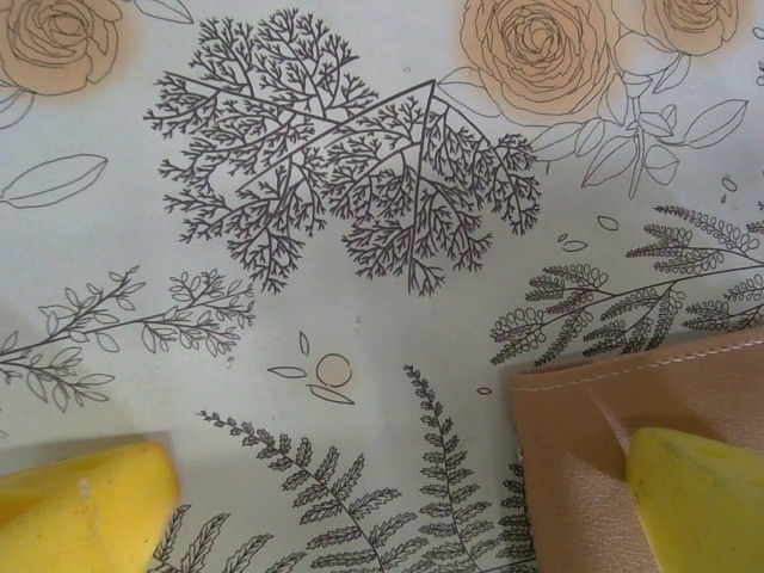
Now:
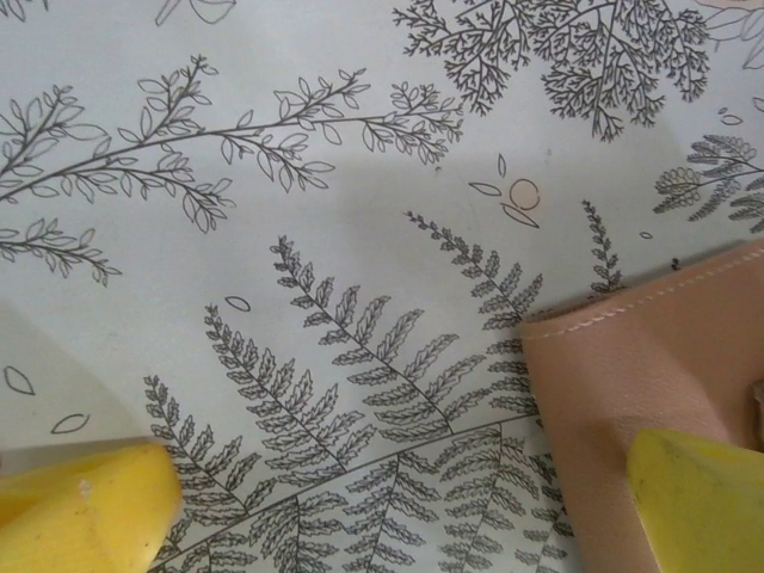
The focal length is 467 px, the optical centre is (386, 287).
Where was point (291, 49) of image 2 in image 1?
[54, 259]
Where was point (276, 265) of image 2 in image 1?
hidden
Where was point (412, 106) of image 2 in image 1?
[195, 297]
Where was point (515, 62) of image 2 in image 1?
[309, 228]
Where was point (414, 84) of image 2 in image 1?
[195, 272]
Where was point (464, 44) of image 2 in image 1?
[249, 219]
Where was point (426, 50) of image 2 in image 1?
[205, 233]
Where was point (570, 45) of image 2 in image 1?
[372, 198]
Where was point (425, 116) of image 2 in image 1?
[210, 305]
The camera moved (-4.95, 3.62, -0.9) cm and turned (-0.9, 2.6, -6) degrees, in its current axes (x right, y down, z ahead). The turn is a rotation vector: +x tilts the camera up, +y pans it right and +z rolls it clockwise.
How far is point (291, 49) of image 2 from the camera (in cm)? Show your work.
Same point in image 1: (54, 259)
Lens distortion: small
With the camera's turn undone = (54, 259) rotated by (0.9, -2.6, 6) degrees = (26, 214)
Parallax in x = 26 - 291 = -265 px
Pixels from centre = 26 - 386 = -360 px
Depth = (focal length × move right - pixels from centre × move ahead) / parallax = (467 × (-4.95) - (-360) × (-0.9)) / (-265) = (-2311.65 - 324) / (-265) = -2635.65 / (-265) = 9.9 cm
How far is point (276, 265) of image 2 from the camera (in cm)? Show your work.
Same point in image 1: hidden, so can't triangulate
Depth by eye ≈ 9.7 cm
